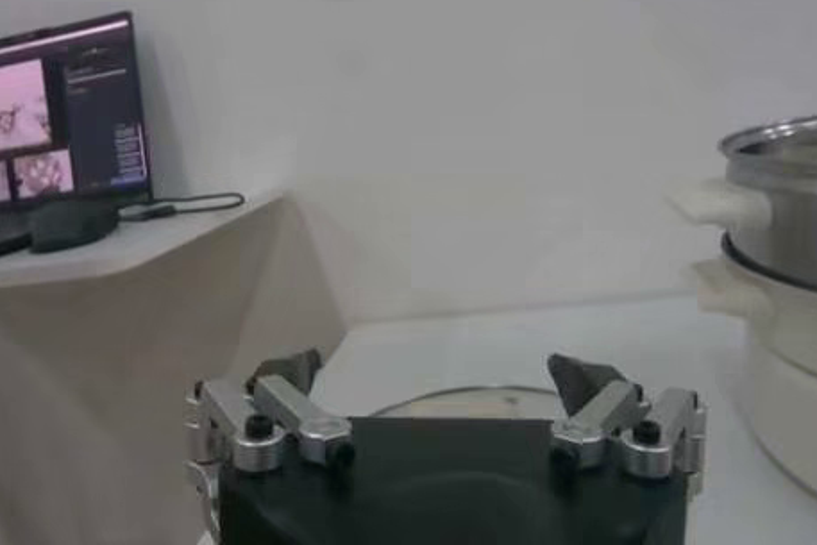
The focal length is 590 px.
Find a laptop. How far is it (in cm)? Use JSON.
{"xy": [36, 93], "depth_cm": 82.1}
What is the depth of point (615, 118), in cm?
69.4
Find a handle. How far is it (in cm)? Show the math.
Location: (715, 202)
Edges: (671, 194), (772, 213)
Size in the image = sqrt((772 - 671)^2 + (213 - 194)^2) = 103 px
Physical size ≈ 6.3 cm
Depth = focal length * physical size / size in the image = 590 * 6.3 / 103 = 36.1 cm
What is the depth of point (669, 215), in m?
0.70
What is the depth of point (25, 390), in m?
0.98
